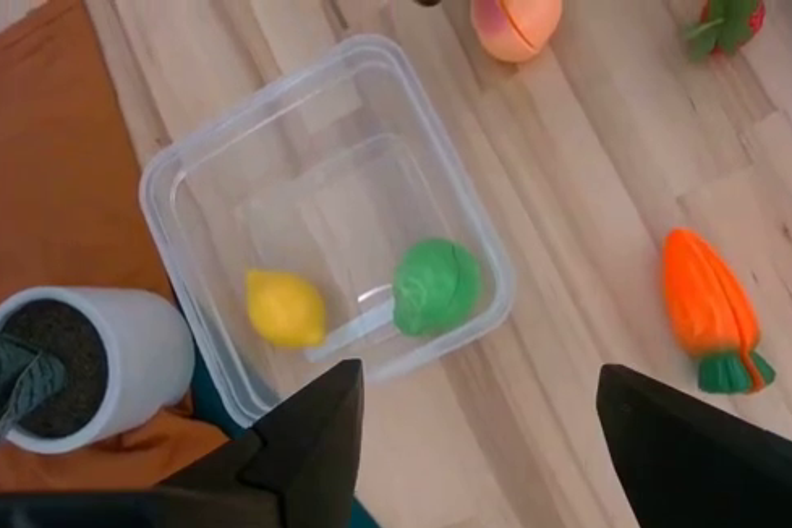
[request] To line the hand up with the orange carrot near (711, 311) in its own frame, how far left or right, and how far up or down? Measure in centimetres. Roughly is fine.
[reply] right by 14 centimetres, down by 5 centimetres
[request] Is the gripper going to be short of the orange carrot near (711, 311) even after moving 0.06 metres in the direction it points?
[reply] yes
